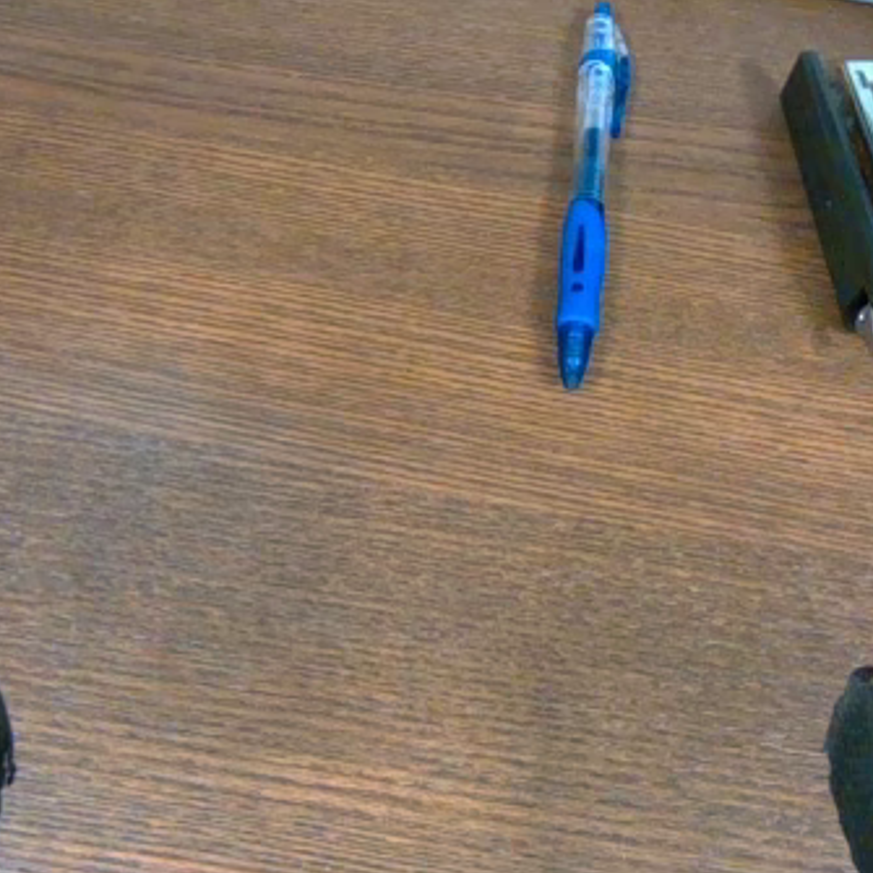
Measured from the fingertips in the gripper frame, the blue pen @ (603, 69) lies 0.05 m to the right, 0.05 m up and 0.21 m forward.
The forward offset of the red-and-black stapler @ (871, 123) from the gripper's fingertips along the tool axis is 0.18 m.
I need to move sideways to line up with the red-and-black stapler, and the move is 0.13 m to the right.
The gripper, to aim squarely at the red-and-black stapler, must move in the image up.
